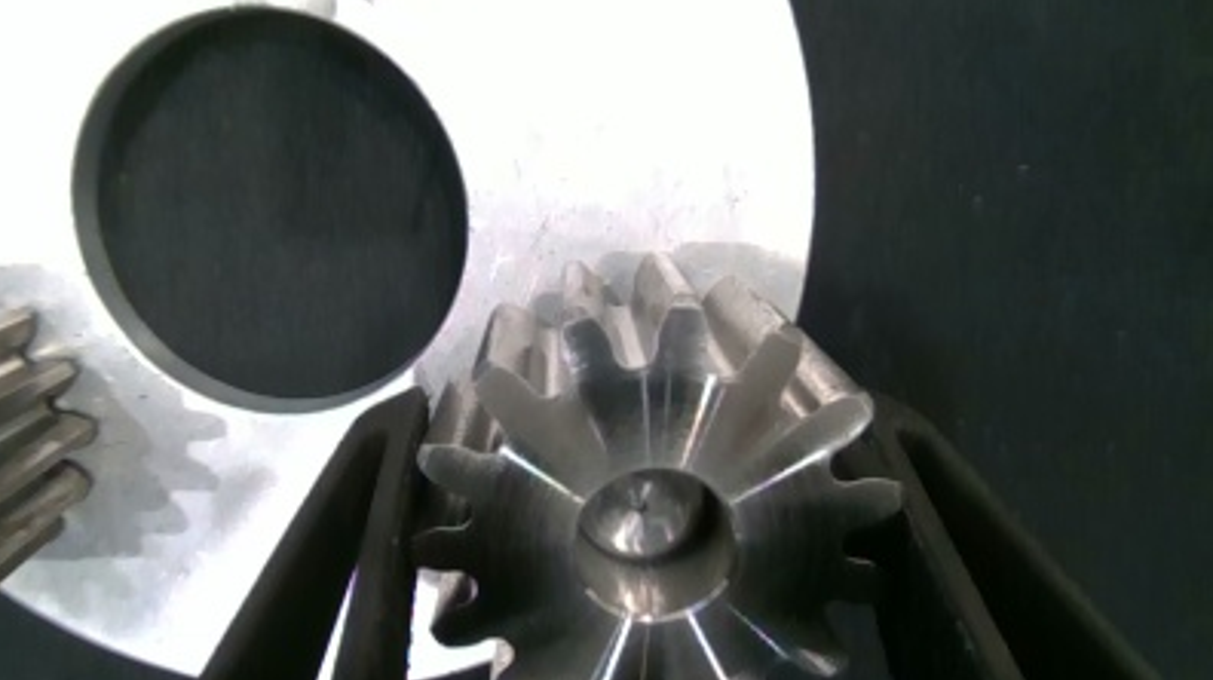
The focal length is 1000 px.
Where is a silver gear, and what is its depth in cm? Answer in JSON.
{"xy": [653, 418], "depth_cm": 9.7}
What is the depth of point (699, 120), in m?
0.123
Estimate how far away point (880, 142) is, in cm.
12.7
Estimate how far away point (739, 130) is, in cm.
12.3
